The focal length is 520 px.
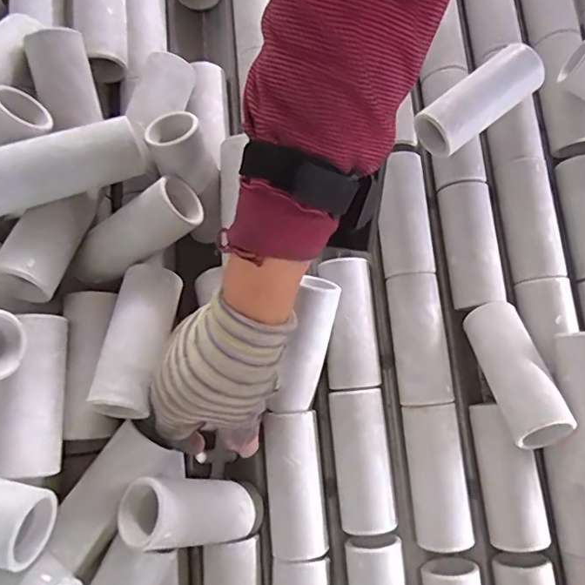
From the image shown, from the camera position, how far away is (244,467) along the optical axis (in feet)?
1.36

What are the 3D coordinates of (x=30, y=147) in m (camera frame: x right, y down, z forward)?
(-0.164, -0.091, 0.328)

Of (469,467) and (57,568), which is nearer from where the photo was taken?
(57,568)

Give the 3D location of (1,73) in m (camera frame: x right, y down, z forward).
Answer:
(-0.206, -0.155, 0.368)

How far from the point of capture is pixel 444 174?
0.42 metres

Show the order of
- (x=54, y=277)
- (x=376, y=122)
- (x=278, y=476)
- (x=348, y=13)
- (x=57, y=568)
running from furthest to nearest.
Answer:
(x=278, y=476) → (x=54, y=277) → (x=57, y=568) → (x=376, y=122) → (x=348, y=13)

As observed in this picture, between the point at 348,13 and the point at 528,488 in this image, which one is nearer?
the point at 348,13

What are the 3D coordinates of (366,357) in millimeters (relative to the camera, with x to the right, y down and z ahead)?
(57, 49, 397)

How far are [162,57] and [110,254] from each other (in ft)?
0.53

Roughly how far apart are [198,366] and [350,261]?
0.15 meters

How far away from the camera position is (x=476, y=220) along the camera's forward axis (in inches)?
16.20

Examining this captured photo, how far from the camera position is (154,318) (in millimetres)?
353

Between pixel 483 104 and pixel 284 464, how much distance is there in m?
0.31

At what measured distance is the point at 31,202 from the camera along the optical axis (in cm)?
34.2

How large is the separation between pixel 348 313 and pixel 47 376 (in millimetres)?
211

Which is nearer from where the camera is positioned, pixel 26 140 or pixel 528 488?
pixel 26 140

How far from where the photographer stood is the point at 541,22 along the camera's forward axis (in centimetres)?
44.5

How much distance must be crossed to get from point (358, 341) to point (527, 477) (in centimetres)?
15.4

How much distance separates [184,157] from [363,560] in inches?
12.09

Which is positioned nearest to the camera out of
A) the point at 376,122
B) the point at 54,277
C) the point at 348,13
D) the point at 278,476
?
the point at 348,13

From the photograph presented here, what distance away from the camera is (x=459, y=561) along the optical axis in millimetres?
389

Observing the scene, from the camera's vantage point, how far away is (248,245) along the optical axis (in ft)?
0.95

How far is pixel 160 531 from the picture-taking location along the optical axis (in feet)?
1.05
